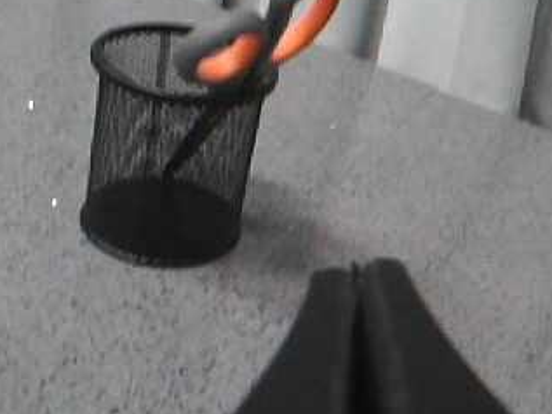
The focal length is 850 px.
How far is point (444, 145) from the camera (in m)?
0.608
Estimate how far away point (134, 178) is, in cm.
40.0
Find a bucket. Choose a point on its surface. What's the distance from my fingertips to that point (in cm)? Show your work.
Where the fingertips would meet: pixel (367, 328), depth ≈ 11.7 cm
Bucket: pixel (173, 146), depth ≈ 39.1 cm
Ahead = object depth - fingertip depth = 39.1 - 11.7 = 27.4 cm
Right of the fingertips ≈ -8.7 cm
Down from the fingertips ≈ -0.9 cm
Straight-line distance = √(ahead² + right² + down²) = √(27.4² + (-8.7)² + (-0.9)²) = 28.8 cm
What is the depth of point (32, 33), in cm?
62.7
